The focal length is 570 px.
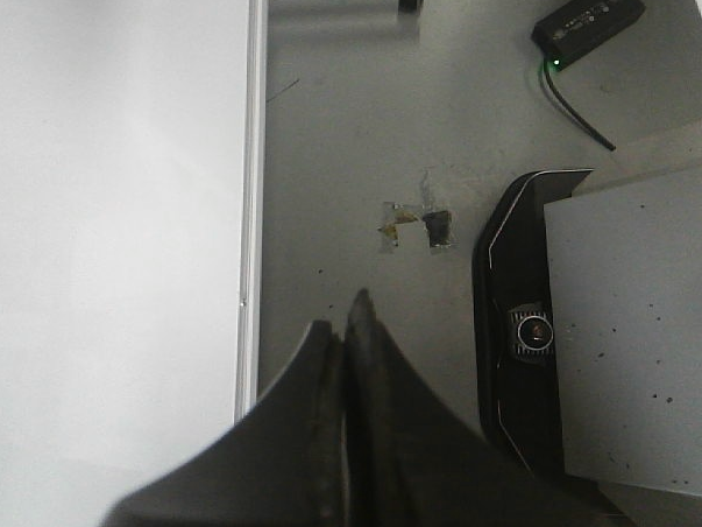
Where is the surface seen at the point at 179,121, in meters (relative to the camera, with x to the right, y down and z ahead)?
(-0.107, -0.089, 0.354)

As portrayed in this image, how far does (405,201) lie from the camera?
1.053 metres

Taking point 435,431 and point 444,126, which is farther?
point 444,126

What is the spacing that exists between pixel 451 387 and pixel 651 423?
413mm

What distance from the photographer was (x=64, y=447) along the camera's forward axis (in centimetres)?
28.7

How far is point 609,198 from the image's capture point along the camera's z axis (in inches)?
27.12

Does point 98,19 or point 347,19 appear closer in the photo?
point 98,19

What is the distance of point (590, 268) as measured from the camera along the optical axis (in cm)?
72.4

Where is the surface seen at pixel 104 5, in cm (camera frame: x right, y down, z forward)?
(-14.0, -14.7, 31.9)

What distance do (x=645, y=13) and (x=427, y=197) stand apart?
548mm

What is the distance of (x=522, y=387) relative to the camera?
34.35 inches

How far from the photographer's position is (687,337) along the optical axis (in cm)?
56.3

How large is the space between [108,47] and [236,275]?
0.158 meters

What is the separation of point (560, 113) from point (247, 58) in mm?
807

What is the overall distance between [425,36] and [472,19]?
3.79 inches

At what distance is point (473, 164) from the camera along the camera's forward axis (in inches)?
41.45

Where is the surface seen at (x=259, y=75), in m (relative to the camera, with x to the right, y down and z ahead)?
(-0.068, -0.139, 0.416)

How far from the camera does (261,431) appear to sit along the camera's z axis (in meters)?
0.080

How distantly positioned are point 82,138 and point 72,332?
4.04 inches

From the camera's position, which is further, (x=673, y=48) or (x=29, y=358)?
(x=673, y=48)

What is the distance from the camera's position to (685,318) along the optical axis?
1.854 ft

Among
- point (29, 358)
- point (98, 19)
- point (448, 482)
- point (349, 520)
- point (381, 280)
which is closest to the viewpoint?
point (448, 482)

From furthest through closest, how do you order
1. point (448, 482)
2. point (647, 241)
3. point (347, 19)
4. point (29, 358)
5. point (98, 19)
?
point (347, 19) > point (647, 241) > point (98, 19) > point (29, 358) > point (448, 482)
